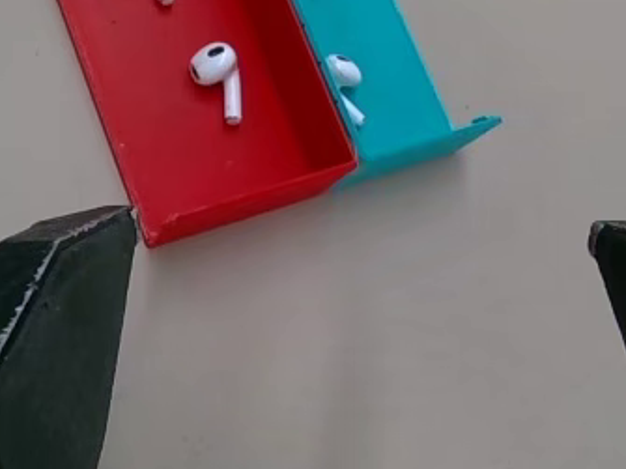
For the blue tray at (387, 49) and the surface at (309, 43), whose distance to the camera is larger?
the blue tray at (387, 49)

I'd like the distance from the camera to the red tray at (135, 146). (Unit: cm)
25.9 cm

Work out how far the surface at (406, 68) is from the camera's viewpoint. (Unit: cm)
31.8 cm

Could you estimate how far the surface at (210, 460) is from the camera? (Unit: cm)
23.9 cm

